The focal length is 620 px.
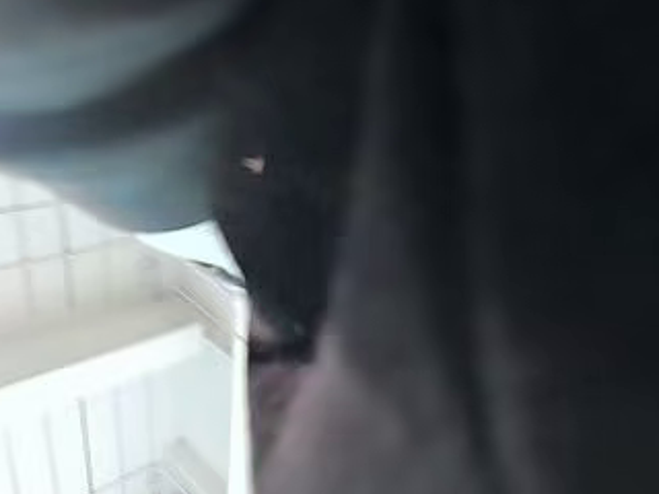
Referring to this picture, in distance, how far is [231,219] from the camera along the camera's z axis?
0.085 meters

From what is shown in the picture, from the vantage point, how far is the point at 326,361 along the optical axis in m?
0.075

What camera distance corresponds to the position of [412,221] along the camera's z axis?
6.6 cm

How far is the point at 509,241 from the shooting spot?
0.061m

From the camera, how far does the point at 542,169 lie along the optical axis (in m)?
0.060

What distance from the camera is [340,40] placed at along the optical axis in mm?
72

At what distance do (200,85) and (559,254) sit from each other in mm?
46

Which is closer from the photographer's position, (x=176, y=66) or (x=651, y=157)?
(x=651, y=157)

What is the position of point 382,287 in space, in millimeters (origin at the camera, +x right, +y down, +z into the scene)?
(6, 4, 69)

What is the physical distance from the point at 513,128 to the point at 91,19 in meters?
0.045

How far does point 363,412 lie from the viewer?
0.080 meters

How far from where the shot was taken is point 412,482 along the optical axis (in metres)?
0.087

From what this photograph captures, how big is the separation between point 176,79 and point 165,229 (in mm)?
29

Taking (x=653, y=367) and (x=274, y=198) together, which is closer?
(x=653, y=367)

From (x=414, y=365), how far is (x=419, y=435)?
0.057 ft

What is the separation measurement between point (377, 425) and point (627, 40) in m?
0.056

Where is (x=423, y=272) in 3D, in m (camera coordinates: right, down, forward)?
(0.010, 0.003, 0.065)

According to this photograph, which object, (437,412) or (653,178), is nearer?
(653,178)

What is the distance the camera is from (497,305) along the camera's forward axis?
60 millimetres

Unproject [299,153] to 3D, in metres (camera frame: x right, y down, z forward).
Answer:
(-0.003, -0.011, 0.076)
